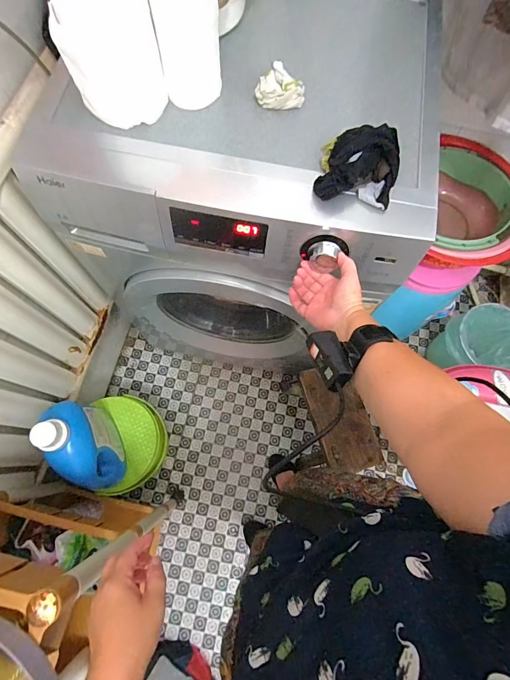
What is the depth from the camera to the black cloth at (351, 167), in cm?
46.9
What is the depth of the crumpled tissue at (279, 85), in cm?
51.5
